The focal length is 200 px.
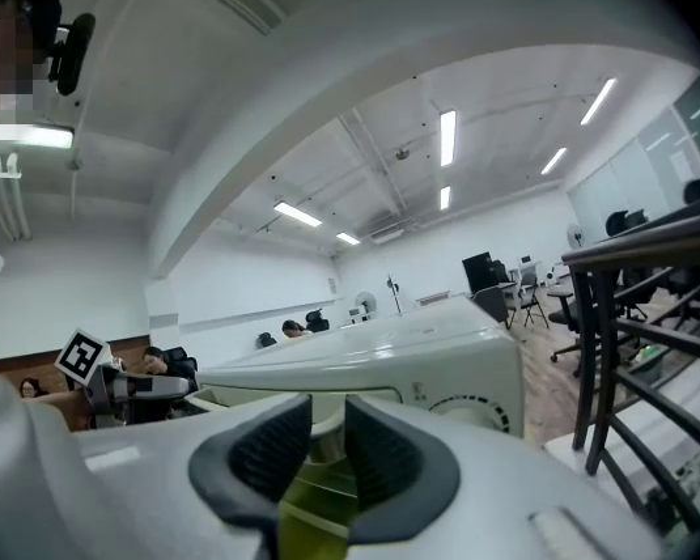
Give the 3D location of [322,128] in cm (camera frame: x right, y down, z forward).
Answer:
(-34.3, -218.4, 247.8)

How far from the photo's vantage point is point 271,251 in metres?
4.378

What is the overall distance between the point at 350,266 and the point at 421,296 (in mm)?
2479

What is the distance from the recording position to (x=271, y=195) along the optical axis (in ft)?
10.967

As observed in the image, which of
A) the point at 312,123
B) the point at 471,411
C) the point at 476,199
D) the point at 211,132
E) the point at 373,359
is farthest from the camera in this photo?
the point at 476,199

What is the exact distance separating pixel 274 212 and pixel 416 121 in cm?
314.4

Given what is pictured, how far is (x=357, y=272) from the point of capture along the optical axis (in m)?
6.508

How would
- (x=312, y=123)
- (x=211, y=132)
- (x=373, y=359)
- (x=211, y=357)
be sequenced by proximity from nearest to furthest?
(x=373, y=359) → (x=312, y=123) → (x=211, y=132) → (x=211, y=357)

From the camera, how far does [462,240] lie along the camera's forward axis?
17.678 ft

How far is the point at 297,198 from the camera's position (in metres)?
3.762

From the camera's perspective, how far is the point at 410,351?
0.385 ft

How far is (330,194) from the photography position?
4.141 m

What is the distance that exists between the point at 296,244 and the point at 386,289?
119.13 inches

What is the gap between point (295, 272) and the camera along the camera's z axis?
4924 millimetres

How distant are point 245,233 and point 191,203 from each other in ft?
7.983

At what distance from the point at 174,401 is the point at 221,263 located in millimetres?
3664

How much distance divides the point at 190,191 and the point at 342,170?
9.093ft

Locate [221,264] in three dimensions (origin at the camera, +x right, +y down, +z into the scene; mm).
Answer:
(-2319, -309, 3159)

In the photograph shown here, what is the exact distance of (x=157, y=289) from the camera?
6.296ft

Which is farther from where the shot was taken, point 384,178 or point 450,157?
point 384,178

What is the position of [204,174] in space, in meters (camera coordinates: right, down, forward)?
(-1.179, -0.912, 1.299)

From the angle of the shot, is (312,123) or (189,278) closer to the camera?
(312,123)

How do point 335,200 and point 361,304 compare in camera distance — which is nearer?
point 335,200
